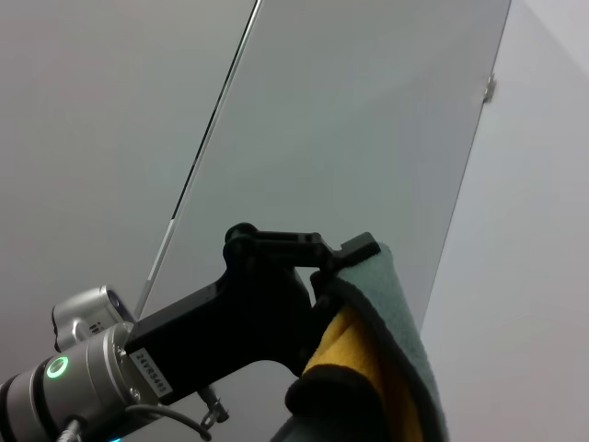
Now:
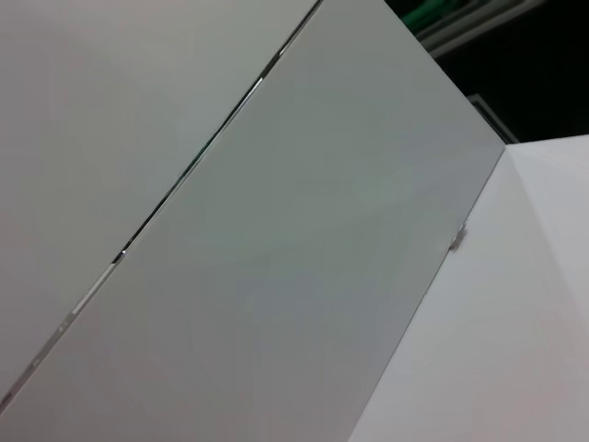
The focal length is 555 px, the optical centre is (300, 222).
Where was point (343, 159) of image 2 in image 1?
[366, 36]
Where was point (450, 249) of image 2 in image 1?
[484, 101]
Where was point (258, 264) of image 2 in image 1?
[314, 153]
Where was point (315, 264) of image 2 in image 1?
[365, 143]
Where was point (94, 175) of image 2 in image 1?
[148, 102]
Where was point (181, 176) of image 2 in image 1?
[224, 85]
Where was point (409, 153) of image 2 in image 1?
[425, 15]
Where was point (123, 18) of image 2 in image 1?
out of view
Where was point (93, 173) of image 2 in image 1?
[147, 100]
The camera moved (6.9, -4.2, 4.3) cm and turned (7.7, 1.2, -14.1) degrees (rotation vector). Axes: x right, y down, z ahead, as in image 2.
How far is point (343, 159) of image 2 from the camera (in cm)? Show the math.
In image 1: (366, 36)
Lens distortion: small
Corrected for the turn = (366, 36) rotated by (-7.7, -1.2, 14.1) degrees = (385, 135)
Shift in x = 385 - 343 = 42 px
Pixels from centre = 385 - 300 = 85 px
Depth = (focal length * move right - pixels from centre * move ahead) / shift = (555 * 6.9 - 85 * 4.3) / 42 = (3829.5 - 365.5) / 42 = 3464 / 42 = 82.5 cm
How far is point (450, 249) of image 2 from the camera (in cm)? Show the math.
In image 1: (484, 101)
Lens distortion: small
Corrected for the turn = (484, 101) rotated by (-7.7, -1.2, 14.1) degrees = (483, 223)
Shift in x = 483 - 450 = 33 px
Pixels from centre = 483 - 300 = 183 px
Depth = (focal length * move right - pixels from centre * move ahead) / shift = (555 * 6.9 - 183 * 4.3) / 33 = (3829.5 - 786.9) / 33 = 3042.6 / 33 = 92.2 cm
